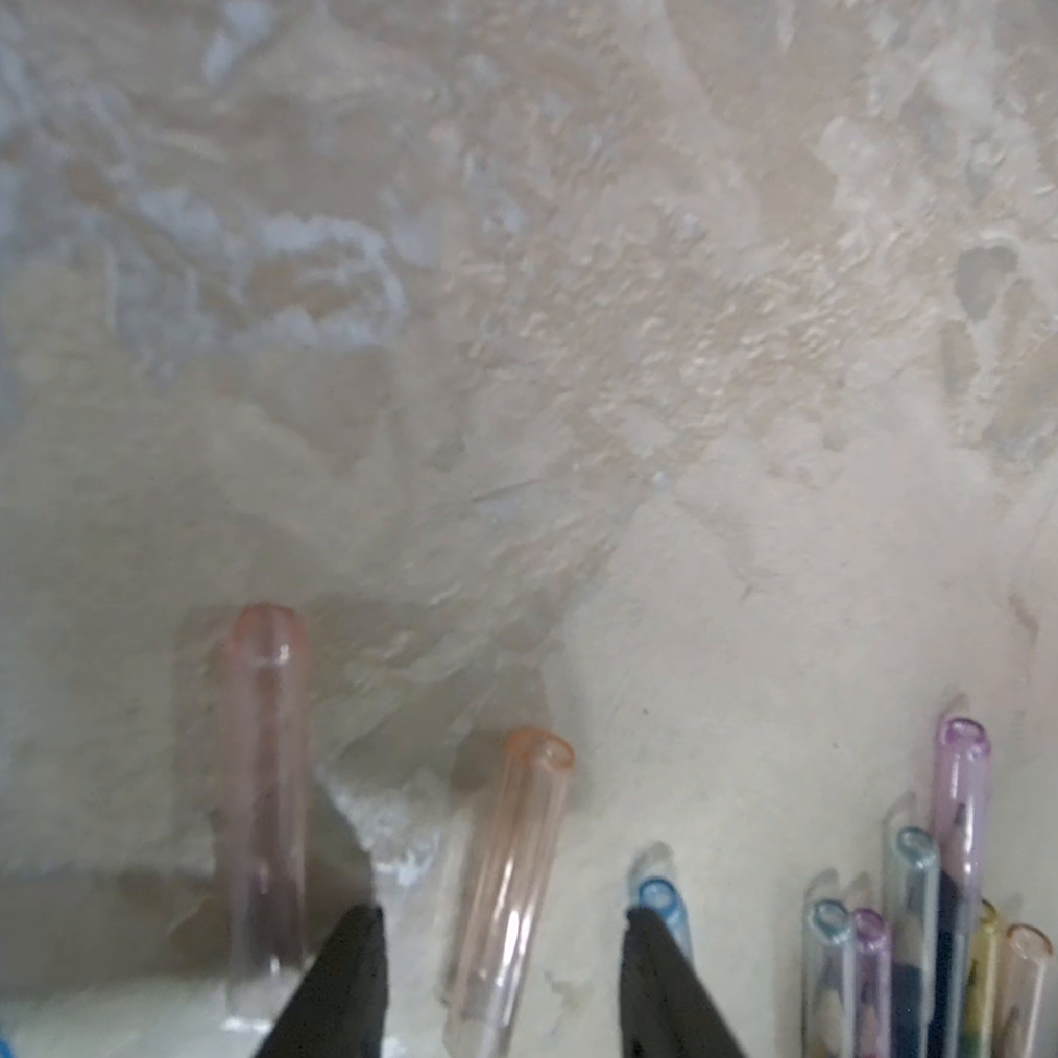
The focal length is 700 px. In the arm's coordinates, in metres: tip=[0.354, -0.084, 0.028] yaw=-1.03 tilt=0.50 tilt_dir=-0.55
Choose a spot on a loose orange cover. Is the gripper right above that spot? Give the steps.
Loose orange cover: pixel (518, 862)
Spot straight below the gripper: (481, 894)
Gap right in the picture: about 0.006 m
Gap up in the picture: about 0.004 m
Picture right, in the arm's axes = (cos(yaw), sin(yaw)) = (cos(-1.03), sin(-1.03)) = (0.515, -0.857)
Picture up, in the arm's axes = (-sin(yaw), cos(yaw)) = (0.857, 0.515)
Move = gap right * picture right + gap up * picture up = 0.006 * (0.515, -0.857) + 0.004 * (0.857, 0.515) = (0.007, -0.003) m
Target = tip + move = (0.354, -0.084) + (0.007, -0.003) = (0.361, -0.087) m
Distance to move = sqrt(0.007^2 + (-0.003)^2) = 0.008 m
Lined up (within 0.02 m)? 0.008 < 0.02, so yes
